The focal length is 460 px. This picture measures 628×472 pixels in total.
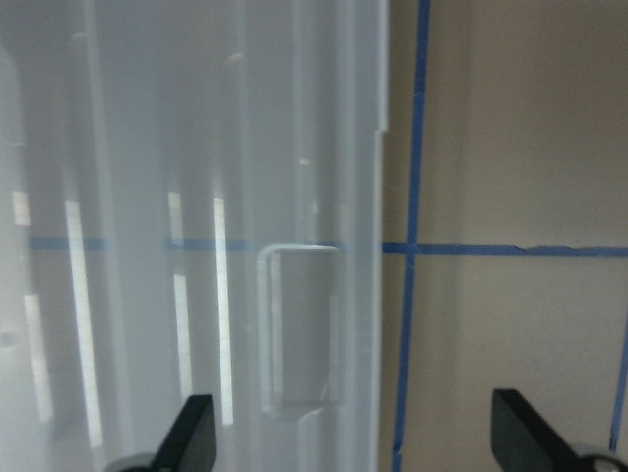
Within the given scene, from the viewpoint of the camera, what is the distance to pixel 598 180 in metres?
0.429

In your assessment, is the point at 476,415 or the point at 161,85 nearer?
the point at 161,85

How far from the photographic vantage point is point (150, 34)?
14.09 inches

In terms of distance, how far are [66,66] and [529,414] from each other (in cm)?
38.3

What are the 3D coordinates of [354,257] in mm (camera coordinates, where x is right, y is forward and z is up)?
(37, 410, -19)

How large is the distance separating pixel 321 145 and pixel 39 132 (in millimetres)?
224

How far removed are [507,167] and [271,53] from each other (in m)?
0.231

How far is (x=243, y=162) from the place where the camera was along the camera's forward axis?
1.260 feet

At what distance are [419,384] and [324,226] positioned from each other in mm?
182

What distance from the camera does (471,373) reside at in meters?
0.445

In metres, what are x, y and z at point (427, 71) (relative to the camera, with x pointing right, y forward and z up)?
(0.097, 0.391, 0.141)

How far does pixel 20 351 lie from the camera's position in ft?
1.263

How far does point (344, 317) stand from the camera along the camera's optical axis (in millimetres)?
418

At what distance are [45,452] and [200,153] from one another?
0.298 meters

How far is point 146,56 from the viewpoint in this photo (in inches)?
14.18

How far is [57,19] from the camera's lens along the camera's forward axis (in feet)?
1.138

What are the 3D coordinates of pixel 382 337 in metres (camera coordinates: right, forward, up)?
(0.064, 0.427, -0.095)

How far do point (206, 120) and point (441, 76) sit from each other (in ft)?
0.666

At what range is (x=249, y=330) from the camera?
0.409 metres
